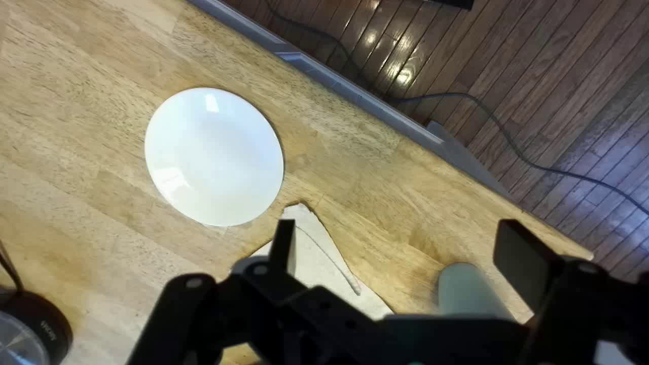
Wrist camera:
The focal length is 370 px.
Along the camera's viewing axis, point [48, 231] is 21 inches out.
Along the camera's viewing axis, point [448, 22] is 51 inches out.
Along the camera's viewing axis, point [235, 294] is 4 inches out.
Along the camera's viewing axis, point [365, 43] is 53 inches out.
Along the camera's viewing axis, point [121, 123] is 18 inches out.
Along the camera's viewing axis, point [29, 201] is 20 inches out.
